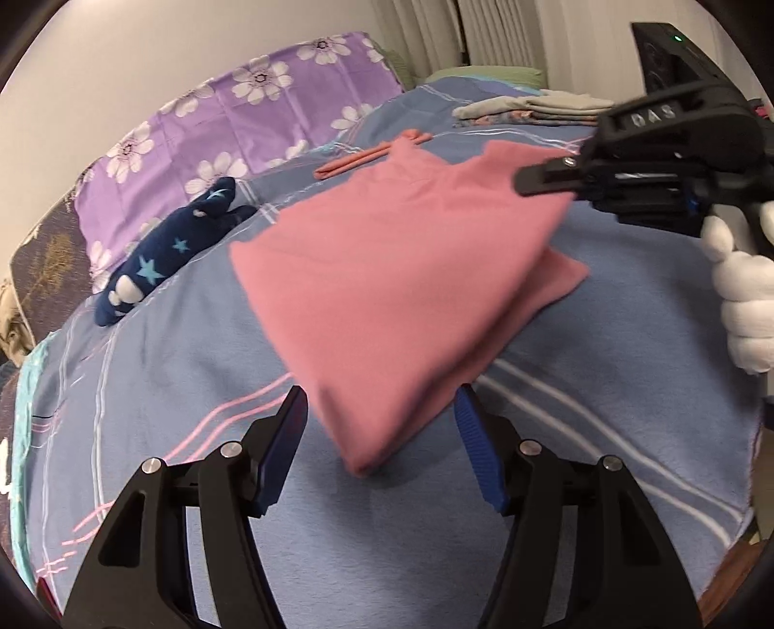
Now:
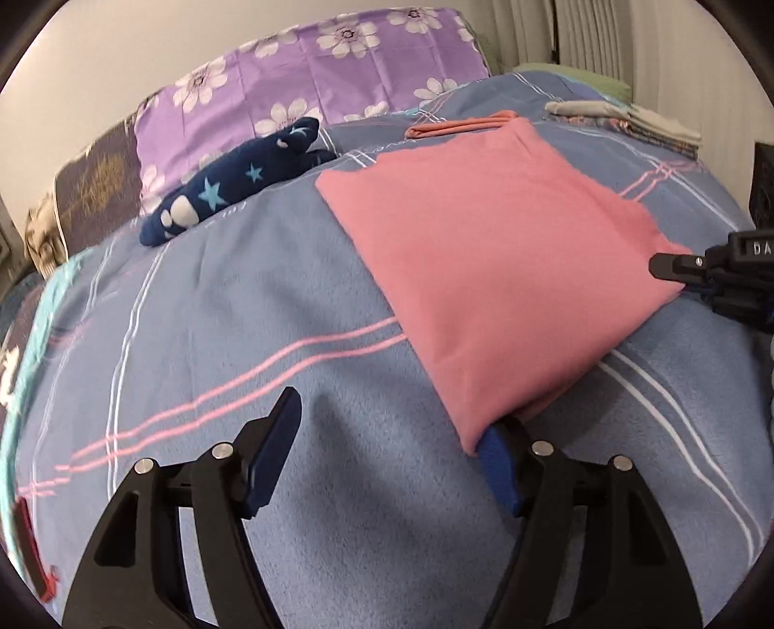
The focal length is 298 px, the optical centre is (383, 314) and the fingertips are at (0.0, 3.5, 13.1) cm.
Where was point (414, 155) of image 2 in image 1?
[311, 204]
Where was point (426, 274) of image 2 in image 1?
[316, 323]
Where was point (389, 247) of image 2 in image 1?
[286, 305]
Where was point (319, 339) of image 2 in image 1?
[234, 402]
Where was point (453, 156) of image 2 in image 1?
[346, 197]
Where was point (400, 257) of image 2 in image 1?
[295, 312]
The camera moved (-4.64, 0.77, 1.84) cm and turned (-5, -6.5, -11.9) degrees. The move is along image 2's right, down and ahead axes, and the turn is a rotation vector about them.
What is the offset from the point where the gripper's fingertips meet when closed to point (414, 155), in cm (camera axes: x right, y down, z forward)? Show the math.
Match in image 1: (311, 204)
Lens distortion: too large to triangulate
Estimated depth ~ 27.1 cm
Right of the camera ~ 3.1 cm
Down from the camera ~ -16.2 cm
From the fingertips = (right, down, depth) - fingertips = (3.1, -16.2, 27.1) - (0.0, 3.5, 13.1) = (3.1, -19.7, 14.0) cm
Would closing now pinch that exact spot? no
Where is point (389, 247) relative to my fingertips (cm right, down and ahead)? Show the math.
Match in image 1: (286, 305)
Lens distortion: too large to triangulate
Estimated depth ~ 17.2 cm
Right of the camera = (x - centre x) * depth / focal length = (389 - 383) * 17.2 / 298 = 0.3 cm
Down from the camera = (y - centre y) * depth / focal length = (247 - 314) * 17.2 / 298 = -3.9 cm
From the fingertips = (right, down, depth) - fingertips = (0.3, -3.9, 17.2) - (0.0, 3.5, 13.1) = (0.3, -7.4, 4.1) cm
Would closing now pinch that exact spot? no
